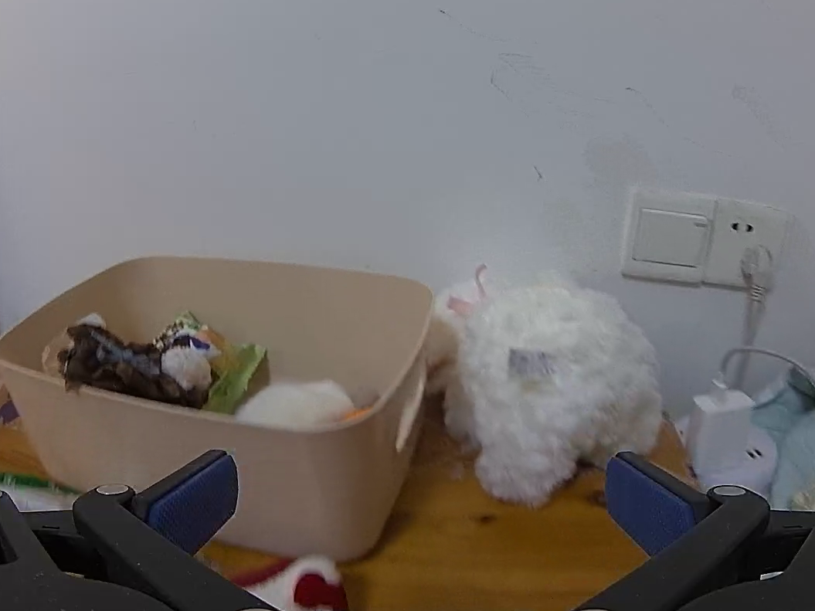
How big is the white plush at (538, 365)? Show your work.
True span ≈ 12.4 cm
Endpoints: (502, 290), (584, 459)
Span in the image = √((584 - 502)² + (459 - 290)²) = 188 px
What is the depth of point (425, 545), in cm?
34.5
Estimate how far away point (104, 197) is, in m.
0.539
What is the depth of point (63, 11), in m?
0.450
